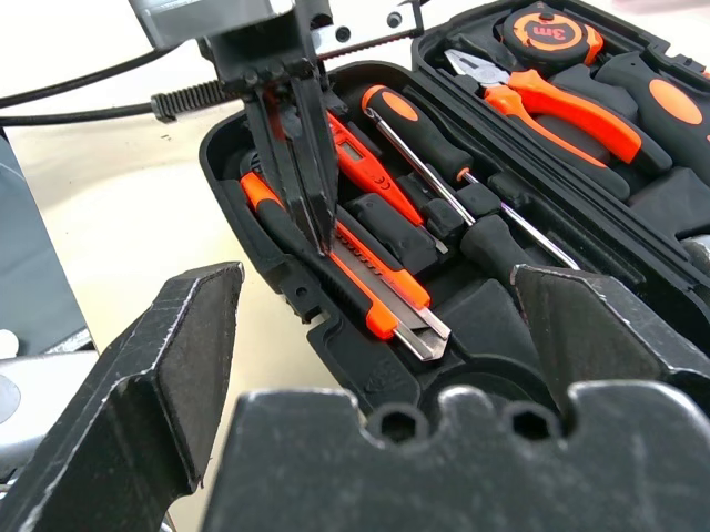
Is the point at x=75, y=155 or is the orange-black utility knife at x=355, y=272 the farther one from the camera?
=> point at x=75, y=155
Is the point at x=239, y=205 or is the point at x=379, y=108 the farther one from the camera?
=> point at x=379, y=108
Is the point at x=313, y=258 or is the point at x=17, y=348 the farther one from the camera?
=> point at x=17, y=348
